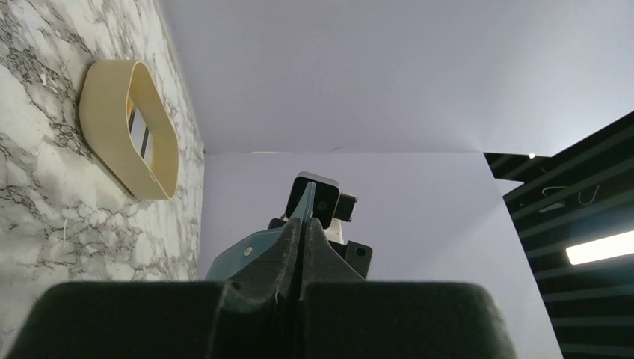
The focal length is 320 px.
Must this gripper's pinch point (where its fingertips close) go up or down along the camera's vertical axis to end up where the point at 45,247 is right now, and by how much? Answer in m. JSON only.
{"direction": "down", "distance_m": 0.030}

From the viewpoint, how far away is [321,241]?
110mm

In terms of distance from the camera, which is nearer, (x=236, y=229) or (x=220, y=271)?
(x=220, y=271)

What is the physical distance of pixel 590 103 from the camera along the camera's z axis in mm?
872

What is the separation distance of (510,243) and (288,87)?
0.790 metres

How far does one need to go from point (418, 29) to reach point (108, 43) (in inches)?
21.32

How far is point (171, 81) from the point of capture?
599mm

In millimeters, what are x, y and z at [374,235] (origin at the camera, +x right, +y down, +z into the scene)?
(157, 151, 929)

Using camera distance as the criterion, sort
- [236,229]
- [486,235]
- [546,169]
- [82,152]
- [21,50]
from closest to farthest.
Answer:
[21,50], [82,152], [236,229], [486,235], [546,169]

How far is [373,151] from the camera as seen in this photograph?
1045mm

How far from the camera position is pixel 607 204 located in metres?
1.562

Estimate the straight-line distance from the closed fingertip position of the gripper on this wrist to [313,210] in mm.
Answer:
140

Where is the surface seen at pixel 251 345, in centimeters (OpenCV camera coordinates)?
(-1.0, 2.4, 4.7)

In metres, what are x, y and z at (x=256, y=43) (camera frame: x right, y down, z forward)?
(-0.127, -0.280, 0.645)

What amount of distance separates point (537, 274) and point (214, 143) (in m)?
2.024

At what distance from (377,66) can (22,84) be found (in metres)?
0.637

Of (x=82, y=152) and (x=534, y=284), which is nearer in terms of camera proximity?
(x=82, y=152)

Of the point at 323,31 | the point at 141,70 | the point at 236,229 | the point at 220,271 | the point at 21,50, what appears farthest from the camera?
the point at 236,229

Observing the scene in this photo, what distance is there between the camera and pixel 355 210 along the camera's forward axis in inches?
37.94

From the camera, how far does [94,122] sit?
0.287 metres

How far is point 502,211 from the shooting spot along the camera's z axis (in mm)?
1015

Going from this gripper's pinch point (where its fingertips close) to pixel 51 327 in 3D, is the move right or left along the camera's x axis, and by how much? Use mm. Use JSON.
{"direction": "left", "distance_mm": 19}

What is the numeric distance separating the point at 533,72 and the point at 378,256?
60.1 cm

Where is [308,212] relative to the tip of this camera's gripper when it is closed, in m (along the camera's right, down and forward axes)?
(0.002, -0.005, 0.002)

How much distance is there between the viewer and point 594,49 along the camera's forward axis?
714 mm

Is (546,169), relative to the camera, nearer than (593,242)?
No

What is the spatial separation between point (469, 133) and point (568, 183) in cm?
126.7
